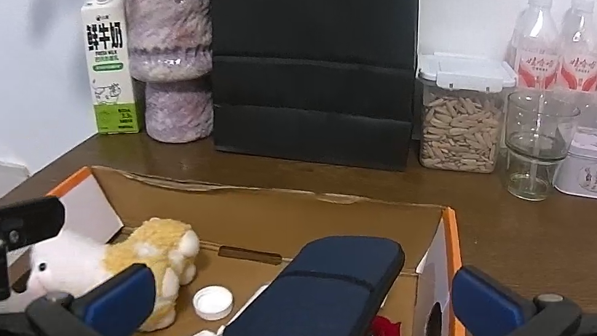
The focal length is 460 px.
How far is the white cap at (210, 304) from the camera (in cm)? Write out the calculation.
Actual size ≈ 3.3 cm
Opposite edges: (193, 310), (233, 296)
Size in the image = sqrt((233 - 193)^2 + (310 - 296)^2) = 42 px
Depth = focal length * actual size / size in the image = 460 * 3.3 / 42 = 36.1 cm
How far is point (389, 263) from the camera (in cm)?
27.5
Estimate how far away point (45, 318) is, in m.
0.074
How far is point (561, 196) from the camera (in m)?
0.484
